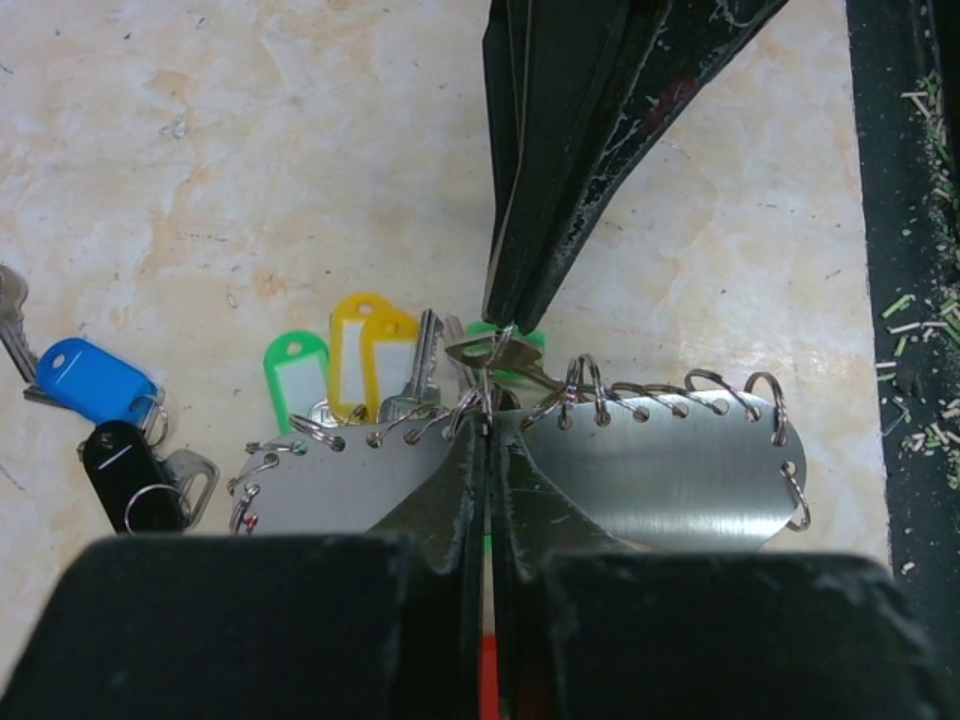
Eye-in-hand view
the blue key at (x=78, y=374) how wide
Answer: Around 0.9 inches.
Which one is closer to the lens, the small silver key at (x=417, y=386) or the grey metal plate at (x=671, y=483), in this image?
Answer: The grey metal plate.
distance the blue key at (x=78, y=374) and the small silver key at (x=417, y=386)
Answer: Around 4.8 inches.
